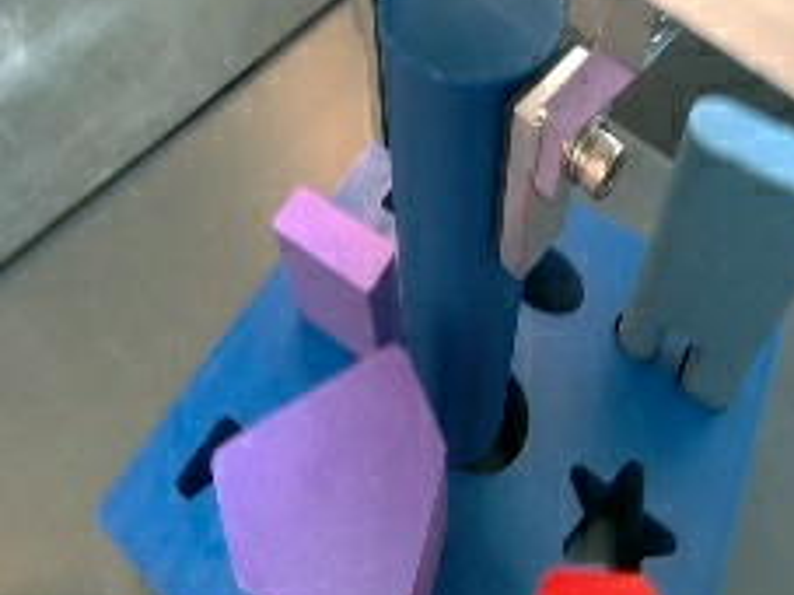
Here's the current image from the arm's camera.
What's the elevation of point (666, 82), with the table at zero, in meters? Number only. 0.036
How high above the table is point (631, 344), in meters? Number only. 0.055
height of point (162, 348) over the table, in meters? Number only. 0.000
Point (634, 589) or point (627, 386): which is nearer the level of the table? point (627, 386)
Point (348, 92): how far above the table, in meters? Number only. 0.000
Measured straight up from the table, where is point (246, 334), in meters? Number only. 0.049
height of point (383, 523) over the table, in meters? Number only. 0.150
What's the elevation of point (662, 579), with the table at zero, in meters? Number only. 0.049
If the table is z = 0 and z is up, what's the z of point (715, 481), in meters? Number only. 0.049
